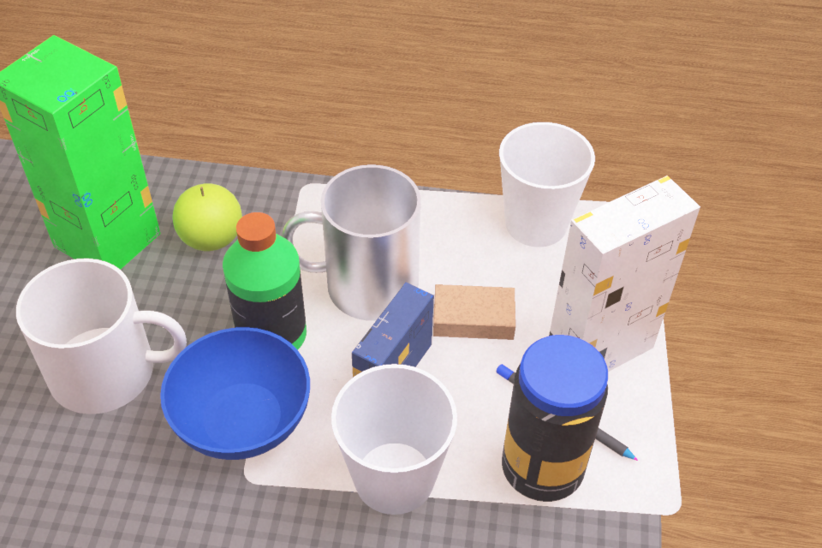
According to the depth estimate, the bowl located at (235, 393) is 34.2 inches from the camera.
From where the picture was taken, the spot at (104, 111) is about 33.1 inches away.
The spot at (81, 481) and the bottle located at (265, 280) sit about 8.5 inches from each other.
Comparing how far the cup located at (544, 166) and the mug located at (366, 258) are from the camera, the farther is the cup.
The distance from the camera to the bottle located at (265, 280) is 32.2 inches.
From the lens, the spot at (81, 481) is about 32.2 inches away.
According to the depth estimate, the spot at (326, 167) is 79.9 inches from the camera.
